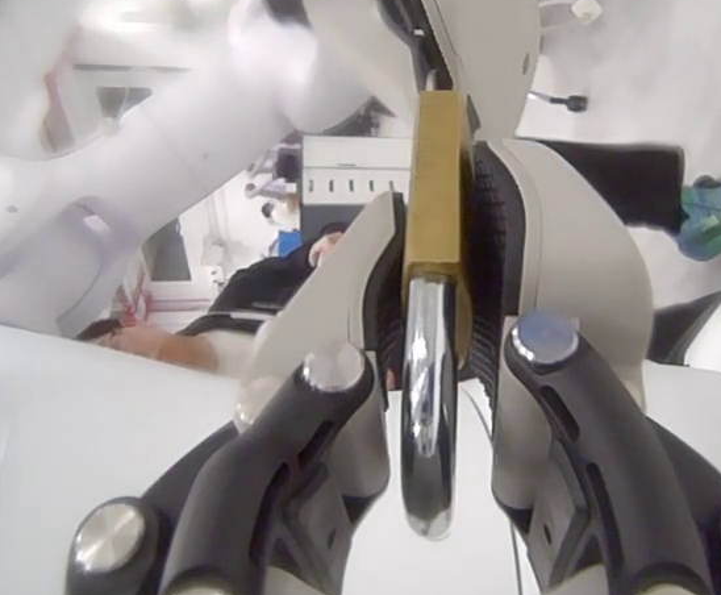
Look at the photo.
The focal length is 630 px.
The distance from the camera to the spot at (187, 174) is 50.0 centimeters.
In this image, the depth of the spot at (240, 478) is roughly 7.8 centimeters.
Between the spot at (13, 385) and the spot at (605, 250), the one closer to the camera is the spot at (605, 250).
Looking through the camera, the spot at (59, 77) is about 422.0 centimeters away.
The distance from the camera to the spot at (274, 495) is 7.7 centimeters.
The estimated depth of the spot at (405, 13) from the camera is 13.0 centimeters.
